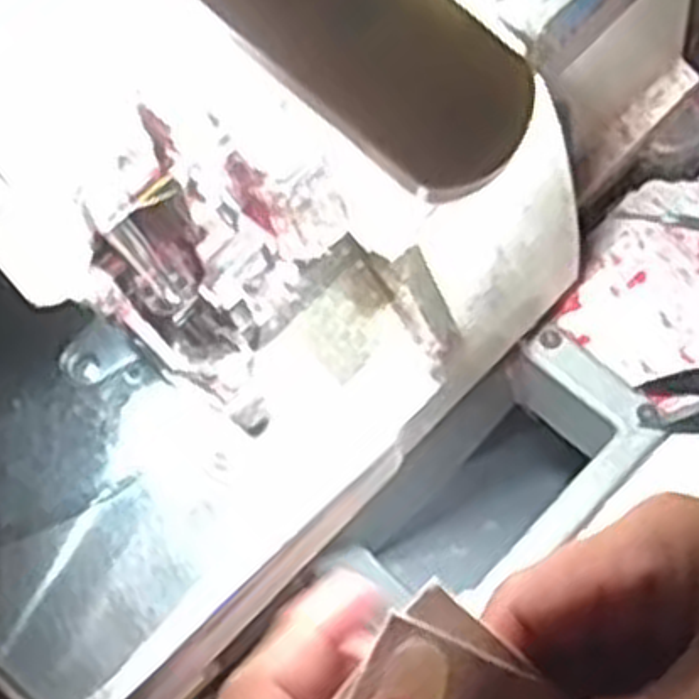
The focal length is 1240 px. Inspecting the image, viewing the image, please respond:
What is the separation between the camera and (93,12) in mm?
269

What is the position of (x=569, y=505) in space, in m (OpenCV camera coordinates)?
(0.076, 0.054, 0.420)

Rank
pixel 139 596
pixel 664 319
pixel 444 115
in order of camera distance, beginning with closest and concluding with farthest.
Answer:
pixel 444 115
pixel 139 596
pixel 664 319

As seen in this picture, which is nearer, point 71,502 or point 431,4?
point 431,4

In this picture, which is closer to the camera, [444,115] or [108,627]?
[444,115]

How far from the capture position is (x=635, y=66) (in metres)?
0.445

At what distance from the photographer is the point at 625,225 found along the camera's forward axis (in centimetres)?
46.0

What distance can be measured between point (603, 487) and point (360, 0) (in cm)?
23.6

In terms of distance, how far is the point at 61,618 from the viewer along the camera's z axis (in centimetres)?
31.8

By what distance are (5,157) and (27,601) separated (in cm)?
11.7

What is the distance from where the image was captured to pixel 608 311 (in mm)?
445

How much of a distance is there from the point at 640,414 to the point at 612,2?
13.7 cm

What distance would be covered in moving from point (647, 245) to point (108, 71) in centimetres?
24.0

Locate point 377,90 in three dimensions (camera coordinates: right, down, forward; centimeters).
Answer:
(0.5, -4.6, 22.9)

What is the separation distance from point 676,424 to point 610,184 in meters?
0.098

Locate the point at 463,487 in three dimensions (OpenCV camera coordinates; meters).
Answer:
(0.051, 0.061, 0.549)

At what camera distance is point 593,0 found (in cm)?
39.2

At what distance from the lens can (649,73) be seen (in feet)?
1.496

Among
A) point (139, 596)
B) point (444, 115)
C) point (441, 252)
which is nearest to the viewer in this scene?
point (444, 115)

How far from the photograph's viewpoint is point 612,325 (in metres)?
0.443

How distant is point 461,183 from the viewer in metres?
0.234

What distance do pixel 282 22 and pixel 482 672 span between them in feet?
0.416

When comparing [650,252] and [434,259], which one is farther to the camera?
[650,252]
